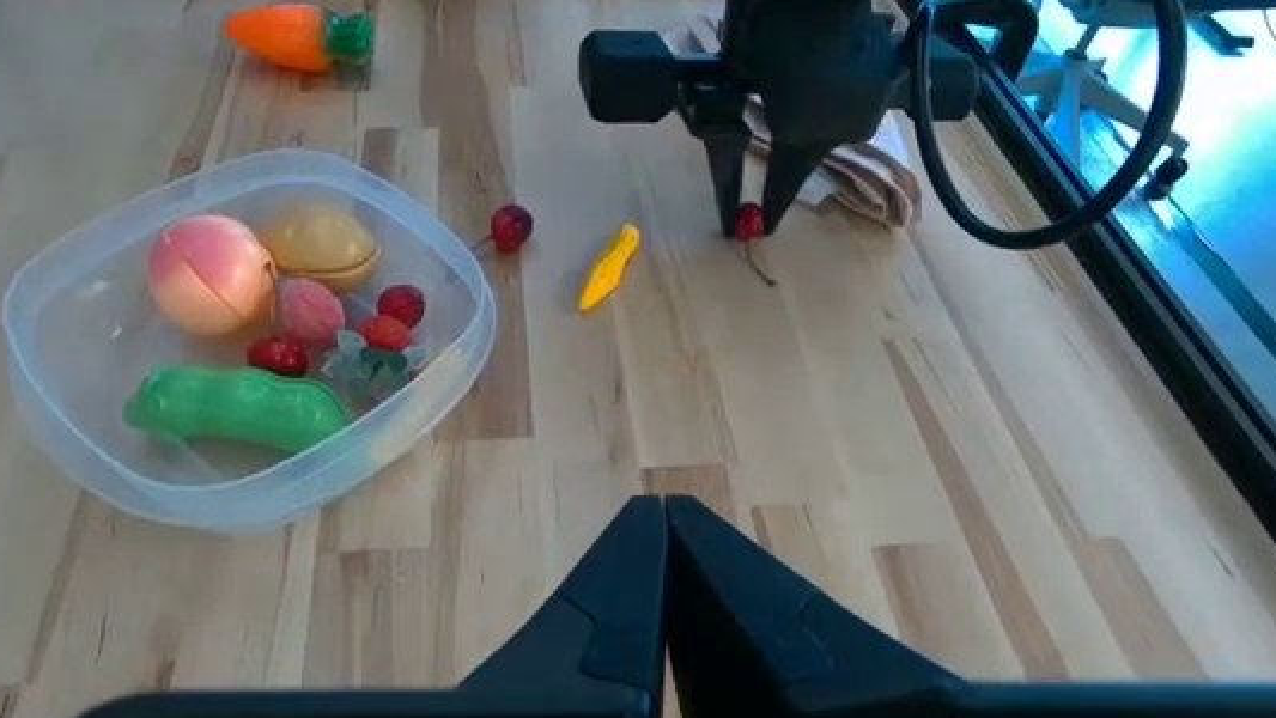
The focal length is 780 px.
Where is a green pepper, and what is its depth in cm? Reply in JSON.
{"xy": [250, 405], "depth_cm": 29.6}
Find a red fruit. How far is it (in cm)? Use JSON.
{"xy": [276, 355], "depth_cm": 31.8}
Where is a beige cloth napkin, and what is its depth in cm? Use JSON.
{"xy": [865, 178], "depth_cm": 43.4}
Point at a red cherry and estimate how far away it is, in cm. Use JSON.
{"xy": [511, 221], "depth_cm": 39.7}
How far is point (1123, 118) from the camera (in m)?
2.055
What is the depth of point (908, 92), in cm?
34.9
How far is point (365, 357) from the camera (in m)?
0.316
